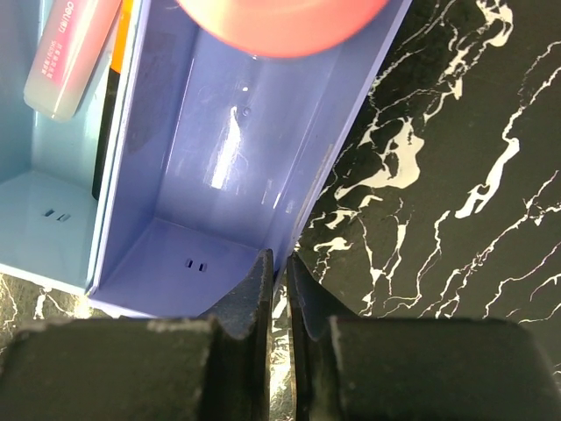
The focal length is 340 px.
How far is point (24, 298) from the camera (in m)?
0.242
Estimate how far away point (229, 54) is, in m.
0.166
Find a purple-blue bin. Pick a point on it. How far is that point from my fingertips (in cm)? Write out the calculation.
Where the fingertips would meet: pixel (279, 259), depth ≈ 14.9 cm
Purple-blue bin: pixel (229, 136), depth ≈ 18.4 cm
Forward = object depth − fingertip depth = 18.4 − 14.9 = 3.5 cm
Right of the fingertips ≈ -2.8 cm
Down from the fingertips ≈ -6.1 cm
Distance = √(forward² + right² + down²) = √(3.5² + (-2.8)² + (-6.1)²) = 7.6 cm
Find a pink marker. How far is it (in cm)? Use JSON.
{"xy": [79, 24], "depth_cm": 15.5}
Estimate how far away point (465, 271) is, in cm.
22.1
